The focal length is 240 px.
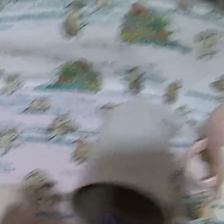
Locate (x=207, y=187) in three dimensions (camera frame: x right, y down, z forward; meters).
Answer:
(0.116, 0.080, 0.251)

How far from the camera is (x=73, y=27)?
32.4cm

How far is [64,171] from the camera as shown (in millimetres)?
253

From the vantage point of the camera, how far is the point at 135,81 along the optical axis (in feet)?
1.27

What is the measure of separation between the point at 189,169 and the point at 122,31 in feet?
0.67

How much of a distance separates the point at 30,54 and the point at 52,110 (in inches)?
3.89

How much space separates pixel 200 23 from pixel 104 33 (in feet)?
0.48

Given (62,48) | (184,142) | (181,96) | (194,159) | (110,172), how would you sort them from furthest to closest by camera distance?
(181,96) → (62,48) → (184,142) → (194,159) → (110,172)

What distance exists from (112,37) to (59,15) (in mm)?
81

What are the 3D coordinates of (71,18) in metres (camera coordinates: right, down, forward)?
(-0.050, -0.135, 0.317)

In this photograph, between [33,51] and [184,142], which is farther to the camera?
[33,51]

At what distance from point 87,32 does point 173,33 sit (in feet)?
0.41

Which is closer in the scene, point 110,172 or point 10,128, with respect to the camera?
point 110,172

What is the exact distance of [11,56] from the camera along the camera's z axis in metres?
0.35

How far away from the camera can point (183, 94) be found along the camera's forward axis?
39.1 cm

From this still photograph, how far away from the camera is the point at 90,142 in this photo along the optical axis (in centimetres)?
29.3

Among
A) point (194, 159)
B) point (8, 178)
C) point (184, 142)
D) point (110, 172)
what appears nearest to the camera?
point (110, 172)

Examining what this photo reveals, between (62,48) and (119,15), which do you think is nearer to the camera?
(119,15)

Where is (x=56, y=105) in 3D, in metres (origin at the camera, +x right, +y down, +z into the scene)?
(-0.084, -0.010, 0.353)

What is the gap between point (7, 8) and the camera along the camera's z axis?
0.31m

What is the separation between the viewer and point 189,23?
320 mm

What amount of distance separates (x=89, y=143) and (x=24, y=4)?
0.730 feet

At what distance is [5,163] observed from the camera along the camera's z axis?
25.3 cm
